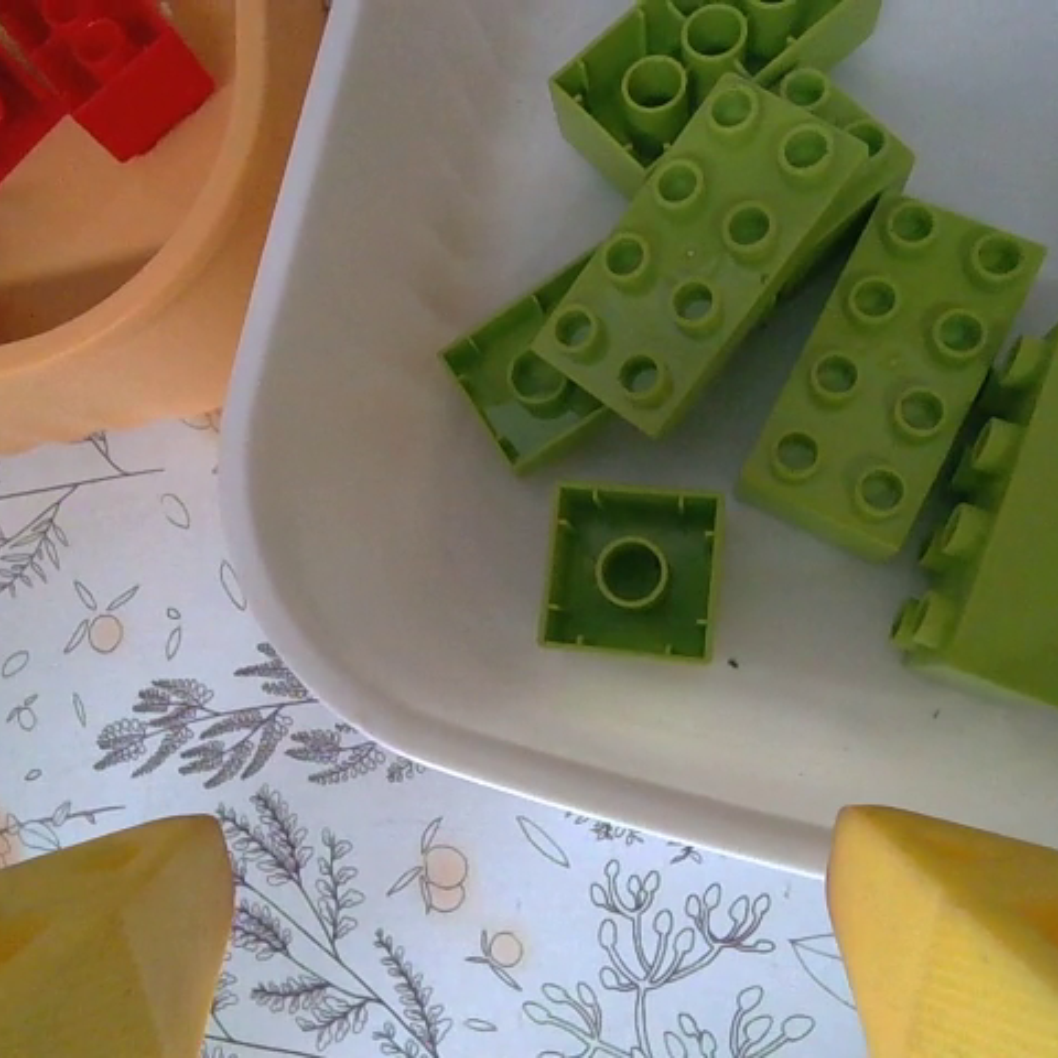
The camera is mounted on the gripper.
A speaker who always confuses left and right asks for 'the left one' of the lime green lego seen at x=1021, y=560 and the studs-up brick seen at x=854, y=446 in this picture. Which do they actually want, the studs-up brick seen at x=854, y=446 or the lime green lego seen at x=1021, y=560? the lime green lego
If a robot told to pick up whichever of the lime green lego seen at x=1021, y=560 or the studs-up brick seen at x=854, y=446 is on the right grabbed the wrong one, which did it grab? the studs-up brick
